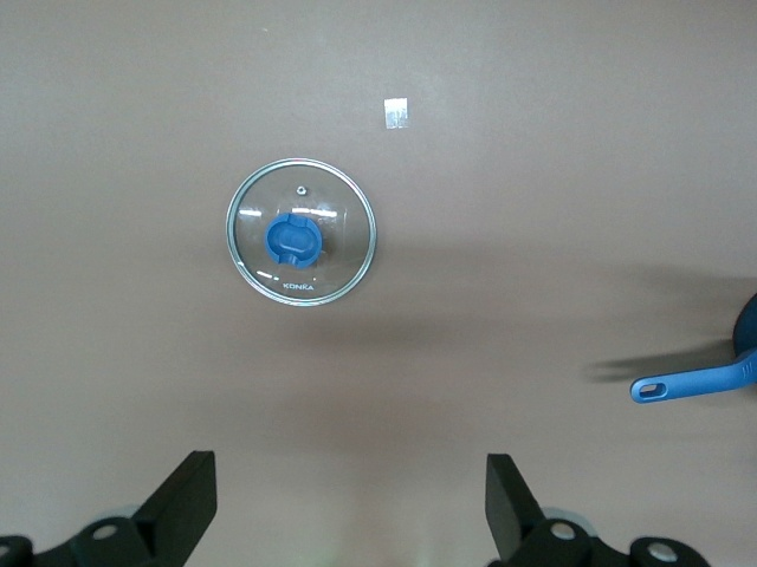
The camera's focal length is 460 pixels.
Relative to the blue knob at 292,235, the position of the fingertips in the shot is lower.
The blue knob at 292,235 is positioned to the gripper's left.
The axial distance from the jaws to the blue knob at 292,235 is 12.8 in.
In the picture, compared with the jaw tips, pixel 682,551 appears lower.
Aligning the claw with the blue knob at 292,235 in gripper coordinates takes 3.3 in left and 3.5 in up.
